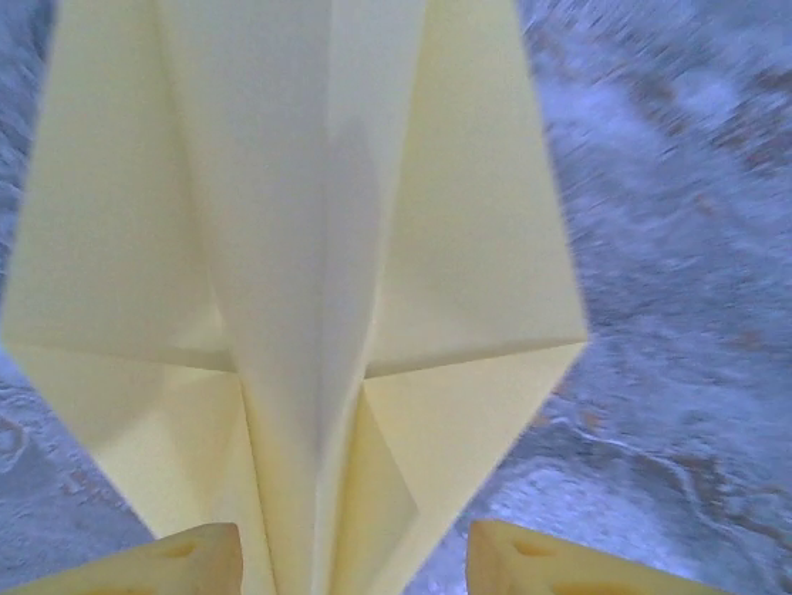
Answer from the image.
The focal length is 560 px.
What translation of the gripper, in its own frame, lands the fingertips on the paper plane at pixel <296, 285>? 10 mm left, 38 mm up, 26 mm forward
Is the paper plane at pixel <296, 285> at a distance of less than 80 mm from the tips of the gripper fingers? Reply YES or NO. YES
